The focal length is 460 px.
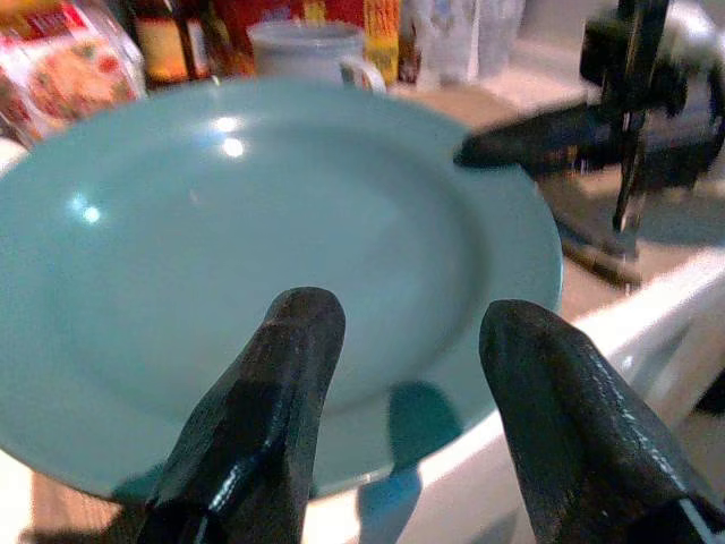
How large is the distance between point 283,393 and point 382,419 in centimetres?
6.1

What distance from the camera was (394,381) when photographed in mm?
136

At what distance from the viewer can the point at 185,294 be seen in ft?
0.564

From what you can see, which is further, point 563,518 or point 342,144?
point 342,144

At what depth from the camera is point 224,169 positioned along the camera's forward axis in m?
0.225

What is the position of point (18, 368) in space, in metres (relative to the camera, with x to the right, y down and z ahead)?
(-0.097, 0.027, 0.128)

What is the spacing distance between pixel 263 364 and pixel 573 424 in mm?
45

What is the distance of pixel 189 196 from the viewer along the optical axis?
211 mm

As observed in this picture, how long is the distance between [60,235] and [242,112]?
4.12 inches

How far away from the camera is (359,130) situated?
228 millimetres

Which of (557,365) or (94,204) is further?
(94,204)

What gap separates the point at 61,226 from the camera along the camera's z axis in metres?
0.180

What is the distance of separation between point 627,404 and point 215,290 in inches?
5.67

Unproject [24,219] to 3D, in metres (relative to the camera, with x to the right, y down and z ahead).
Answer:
(-0.128, -0.019, 0.172)

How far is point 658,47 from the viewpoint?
0.198 meters

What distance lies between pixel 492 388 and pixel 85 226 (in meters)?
0.173

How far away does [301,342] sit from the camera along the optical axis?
0.077m

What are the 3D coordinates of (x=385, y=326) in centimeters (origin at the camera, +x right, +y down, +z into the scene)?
(0.7, 1.9, 15.8)

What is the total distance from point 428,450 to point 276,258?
104mm

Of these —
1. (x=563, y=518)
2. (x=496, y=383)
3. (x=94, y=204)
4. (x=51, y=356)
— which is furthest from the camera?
(x=94, y=204)

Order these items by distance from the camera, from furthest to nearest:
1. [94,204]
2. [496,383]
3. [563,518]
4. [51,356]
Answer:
1. [94,204]
2. [51,356]
3. [496,383]
4. [563,518]

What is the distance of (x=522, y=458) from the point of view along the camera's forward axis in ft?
0.263
